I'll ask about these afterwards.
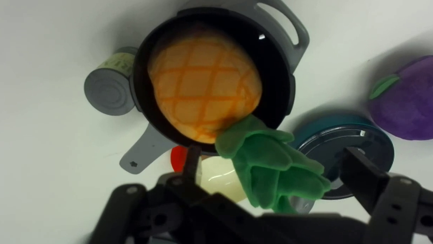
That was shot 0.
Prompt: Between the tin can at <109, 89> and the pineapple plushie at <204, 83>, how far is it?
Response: about 3.7 inches

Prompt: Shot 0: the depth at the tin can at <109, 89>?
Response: about 8.4 inches

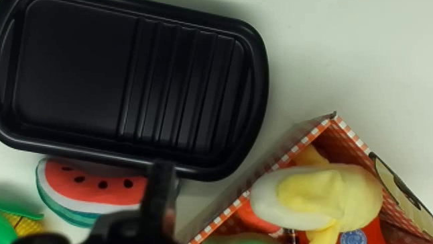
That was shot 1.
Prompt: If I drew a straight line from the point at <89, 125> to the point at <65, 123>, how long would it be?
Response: about 0.9 inches

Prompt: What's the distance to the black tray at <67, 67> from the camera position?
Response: about 17.8 inches

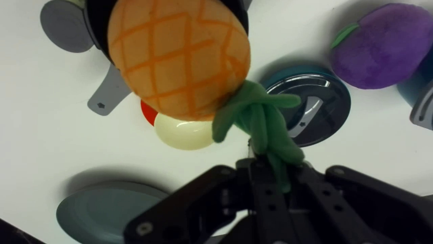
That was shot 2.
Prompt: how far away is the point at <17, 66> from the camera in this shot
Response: about 11.7 inches

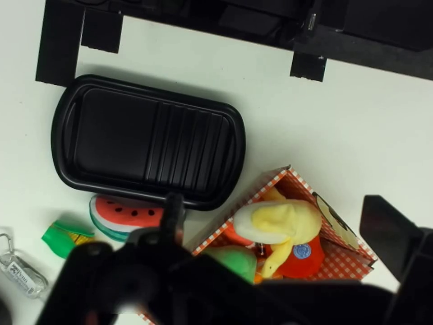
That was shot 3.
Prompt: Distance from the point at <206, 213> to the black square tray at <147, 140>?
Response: about 5.4 inches

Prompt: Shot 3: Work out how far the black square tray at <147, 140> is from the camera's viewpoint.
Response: about 18.1 inches

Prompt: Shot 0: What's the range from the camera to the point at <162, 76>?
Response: about 7.0 inches

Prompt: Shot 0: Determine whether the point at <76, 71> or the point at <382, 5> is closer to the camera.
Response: the point at <382, 5>

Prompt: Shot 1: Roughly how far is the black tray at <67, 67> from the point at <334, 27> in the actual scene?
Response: about 10.1 inches

